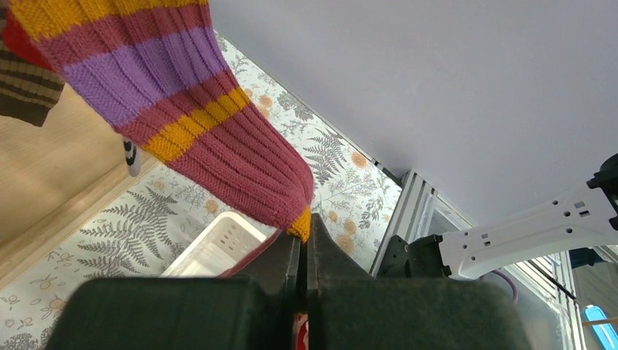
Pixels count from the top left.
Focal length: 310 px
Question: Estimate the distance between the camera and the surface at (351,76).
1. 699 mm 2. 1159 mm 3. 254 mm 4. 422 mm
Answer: 1. 699 mm

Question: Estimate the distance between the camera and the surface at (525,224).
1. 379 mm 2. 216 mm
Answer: 1. 379 mm

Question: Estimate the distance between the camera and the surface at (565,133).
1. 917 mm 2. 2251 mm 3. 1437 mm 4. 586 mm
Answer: 4. 586 mm

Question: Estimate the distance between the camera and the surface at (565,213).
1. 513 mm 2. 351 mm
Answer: 2. 351 mm

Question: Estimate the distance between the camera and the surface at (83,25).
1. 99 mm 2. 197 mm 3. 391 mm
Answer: 1. 99 mm

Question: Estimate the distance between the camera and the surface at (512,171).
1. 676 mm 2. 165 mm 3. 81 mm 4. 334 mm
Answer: 1. 676 mm

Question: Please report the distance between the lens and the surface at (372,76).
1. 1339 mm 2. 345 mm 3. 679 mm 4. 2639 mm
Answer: 3. 679 mm

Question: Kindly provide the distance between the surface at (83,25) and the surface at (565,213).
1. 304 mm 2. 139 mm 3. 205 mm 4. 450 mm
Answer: 4. 450 mm

